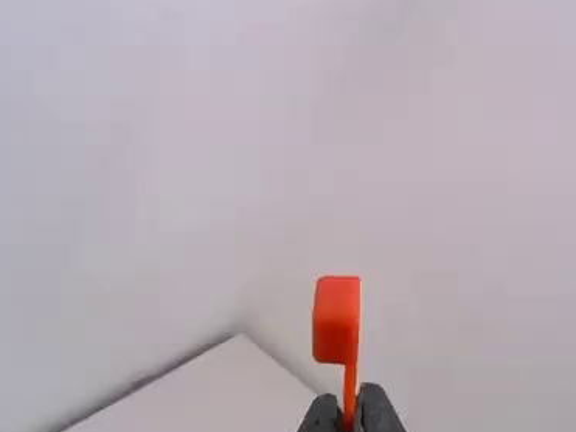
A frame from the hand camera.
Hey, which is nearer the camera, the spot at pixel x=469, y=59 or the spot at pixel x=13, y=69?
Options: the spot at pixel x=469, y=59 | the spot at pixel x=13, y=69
the spot at pixel x=13, y=69
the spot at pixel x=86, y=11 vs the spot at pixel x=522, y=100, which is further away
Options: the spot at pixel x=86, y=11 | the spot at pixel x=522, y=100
the spot at pixel x=522, y=100
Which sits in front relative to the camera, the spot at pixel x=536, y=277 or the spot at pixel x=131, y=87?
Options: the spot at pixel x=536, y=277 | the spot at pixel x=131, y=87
the spot at pixel x=131, y=87
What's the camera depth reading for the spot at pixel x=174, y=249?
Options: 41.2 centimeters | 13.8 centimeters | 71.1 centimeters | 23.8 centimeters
71.1 centimeters
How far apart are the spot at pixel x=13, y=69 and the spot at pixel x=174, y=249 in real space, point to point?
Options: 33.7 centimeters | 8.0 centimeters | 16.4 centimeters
33.7 centimeters
